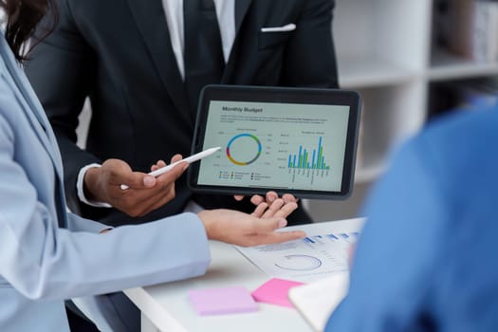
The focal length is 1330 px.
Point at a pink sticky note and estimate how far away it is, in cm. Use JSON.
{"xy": [222, 301], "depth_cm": 178.1}
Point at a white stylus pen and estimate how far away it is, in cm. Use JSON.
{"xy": [182, 160], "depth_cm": 198.5}
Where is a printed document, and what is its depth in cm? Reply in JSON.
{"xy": [304, 256], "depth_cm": 195.7}
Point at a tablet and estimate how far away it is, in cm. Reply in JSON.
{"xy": [275, 140], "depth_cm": 203.4}
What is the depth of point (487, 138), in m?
1.27
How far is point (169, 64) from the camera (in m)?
2.34
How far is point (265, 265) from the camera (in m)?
1.92
